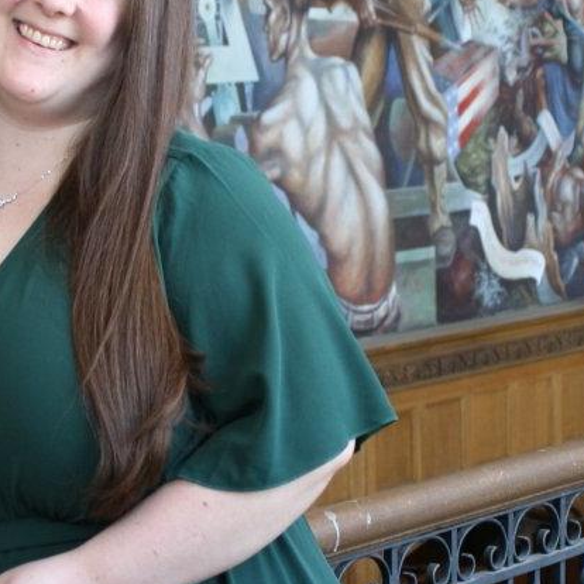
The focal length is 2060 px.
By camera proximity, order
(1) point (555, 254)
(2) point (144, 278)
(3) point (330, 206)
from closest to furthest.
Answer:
(2) point (144, 278), (3) point (330, 206), (1) point (555, 254)

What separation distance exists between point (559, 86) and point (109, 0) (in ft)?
31.2

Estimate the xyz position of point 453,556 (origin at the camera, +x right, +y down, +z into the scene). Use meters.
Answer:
(0.25, 0.41, 3.17)

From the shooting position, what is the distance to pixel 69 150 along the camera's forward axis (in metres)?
2.04

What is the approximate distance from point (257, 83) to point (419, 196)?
1.43m

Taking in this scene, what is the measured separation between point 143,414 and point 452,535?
134 centimetres

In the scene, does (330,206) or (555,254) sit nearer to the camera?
(330,206)

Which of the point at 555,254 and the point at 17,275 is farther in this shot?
the point at 555,254

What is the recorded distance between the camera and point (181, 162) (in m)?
1.99

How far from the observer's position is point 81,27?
196 cm

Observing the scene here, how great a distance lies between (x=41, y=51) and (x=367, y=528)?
3.90 feet

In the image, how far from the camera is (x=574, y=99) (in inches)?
451

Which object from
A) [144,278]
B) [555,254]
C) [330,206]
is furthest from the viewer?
[555,254]

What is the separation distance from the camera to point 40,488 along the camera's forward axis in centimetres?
196

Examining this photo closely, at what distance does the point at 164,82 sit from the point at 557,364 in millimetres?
9548

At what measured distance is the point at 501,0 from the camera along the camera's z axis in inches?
421

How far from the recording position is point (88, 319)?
1913 millimetres

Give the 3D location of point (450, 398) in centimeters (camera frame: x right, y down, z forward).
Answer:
(81, 55, 1053)

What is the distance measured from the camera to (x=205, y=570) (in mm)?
1962

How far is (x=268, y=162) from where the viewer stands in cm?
921

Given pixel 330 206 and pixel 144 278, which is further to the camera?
pixel 330 206

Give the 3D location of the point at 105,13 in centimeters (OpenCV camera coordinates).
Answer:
(-18, -27, 196)

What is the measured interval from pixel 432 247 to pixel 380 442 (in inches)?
39.8
